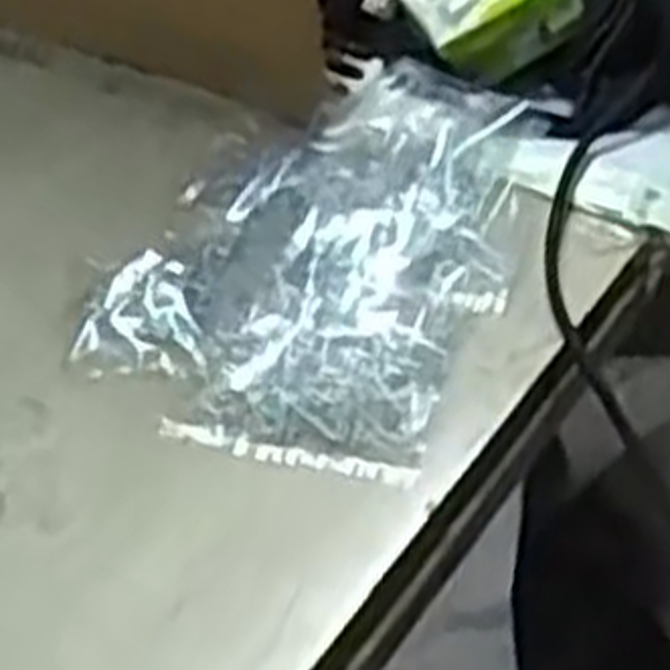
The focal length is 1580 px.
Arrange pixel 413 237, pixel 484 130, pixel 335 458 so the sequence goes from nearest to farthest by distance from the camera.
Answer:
pixel 335 458
pixel 413 237
pixel 484 130

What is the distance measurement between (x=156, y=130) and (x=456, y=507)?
276 millimetres

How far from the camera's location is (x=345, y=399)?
0.585 metres

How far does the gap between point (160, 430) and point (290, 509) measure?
61 mm

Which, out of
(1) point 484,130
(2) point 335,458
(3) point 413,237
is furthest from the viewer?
(1) point 484,130

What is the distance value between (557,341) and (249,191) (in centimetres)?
15.2

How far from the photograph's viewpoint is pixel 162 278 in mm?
633

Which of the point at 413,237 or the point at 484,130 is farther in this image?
the point at 484,130

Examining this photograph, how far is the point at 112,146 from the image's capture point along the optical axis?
0.739 meters

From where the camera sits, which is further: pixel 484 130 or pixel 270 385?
pixel 484 130

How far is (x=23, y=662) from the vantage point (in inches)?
19.43

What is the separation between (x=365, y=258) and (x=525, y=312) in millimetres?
68

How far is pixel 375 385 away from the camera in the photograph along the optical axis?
0.591 m

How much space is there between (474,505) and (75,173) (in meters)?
0.268

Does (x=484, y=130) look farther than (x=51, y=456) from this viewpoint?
Yes

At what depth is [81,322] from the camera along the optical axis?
623 mm

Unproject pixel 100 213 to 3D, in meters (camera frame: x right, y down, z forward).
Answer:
(-0.104, -0.054, 0.701)

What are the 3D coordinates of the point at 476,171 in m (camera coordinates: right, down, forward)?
(0.063, -0.073, 0.698)

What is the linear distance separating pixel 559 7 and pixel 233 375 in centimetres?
28.1

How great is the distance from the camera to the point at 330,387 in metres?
0.588

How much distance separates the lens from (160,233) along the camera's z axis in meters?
0.678

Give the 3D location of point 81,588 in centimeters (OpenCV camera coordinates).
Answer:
(-8.3, 8.3, 52.1)

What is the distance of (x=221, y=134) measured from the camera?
730mm
